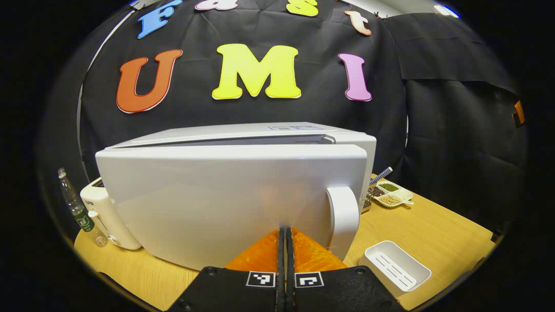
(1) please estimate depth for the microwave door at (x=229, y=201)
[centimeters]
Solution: 12.3
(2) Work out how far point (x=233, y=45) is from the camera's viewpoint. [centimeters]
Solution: 50.8
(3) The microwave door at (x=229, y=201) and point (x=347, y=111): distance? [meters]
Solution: 0.694
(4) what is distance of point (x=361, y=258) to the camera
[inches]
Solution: 7.7
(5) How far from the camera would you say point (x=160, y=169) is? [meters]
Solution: 0.112
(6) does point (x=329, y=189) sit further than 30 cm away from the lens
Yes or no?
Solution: no
